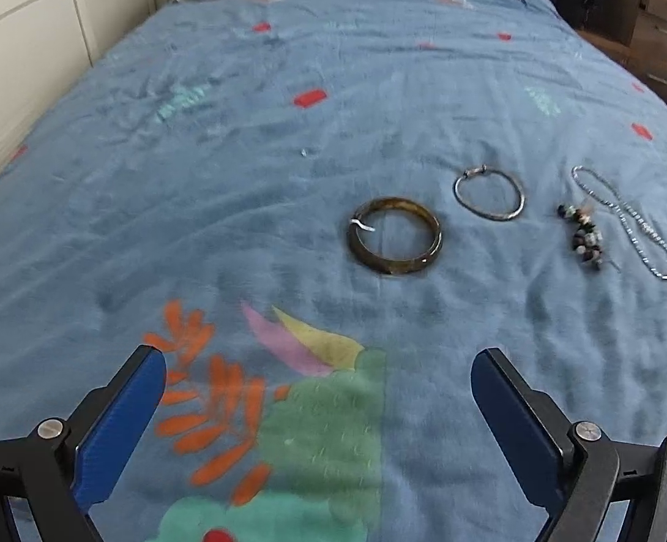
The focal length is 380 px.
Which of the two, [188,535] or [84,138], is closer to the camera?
[188,535]

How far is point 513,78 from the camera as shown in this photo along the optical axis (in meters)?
0.512

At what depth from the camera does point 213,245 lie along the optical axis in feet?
0.971

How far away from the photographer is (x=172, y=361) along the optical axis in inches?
9.57

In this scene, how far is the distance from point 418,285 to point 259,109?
0.985 feet

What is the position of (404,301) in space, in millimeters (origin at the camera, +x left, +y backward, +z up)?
(-51, -269, -22)

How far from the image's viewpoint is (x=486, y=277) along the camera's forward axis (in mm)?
279

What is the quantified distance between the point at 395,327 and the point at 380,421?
67 millimetres

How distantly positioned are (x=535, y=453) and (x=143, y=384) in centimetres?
10.3

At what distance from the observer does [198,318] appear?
26.2cm

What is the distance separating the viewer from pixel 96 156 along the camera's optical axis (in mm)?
395

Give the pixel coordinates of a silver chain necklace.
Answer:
(629, 217)

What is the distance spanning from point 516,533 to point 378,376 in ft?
0.468

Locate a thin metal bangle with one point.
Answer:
(489, 194)

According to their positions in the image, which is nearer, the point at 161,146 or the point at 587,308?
the point at 587,308

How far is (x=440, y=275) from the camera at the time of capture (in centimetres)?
28.1

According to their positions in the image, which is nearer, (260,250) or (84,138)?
(260,250)

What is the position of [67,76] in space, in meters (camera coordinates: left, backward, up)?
(0.888, -0.900, 0.632)

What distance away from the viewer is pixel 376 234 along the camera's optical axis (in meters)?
0.302
